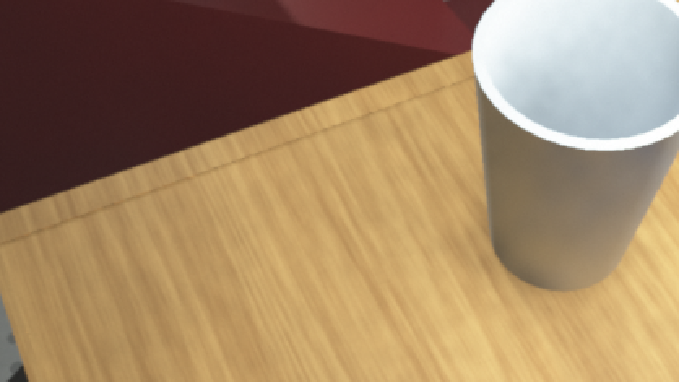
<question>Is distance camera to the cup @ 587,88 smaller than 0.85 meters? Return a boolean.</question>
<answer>true</answer>
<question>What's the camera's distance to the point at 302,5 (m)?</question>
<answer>0.634</answer>
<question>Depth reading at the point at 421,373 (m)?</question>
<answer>0.337</answer>
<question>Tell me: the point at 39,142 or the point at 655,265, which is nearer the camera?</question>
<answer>point at 655,265</answer>
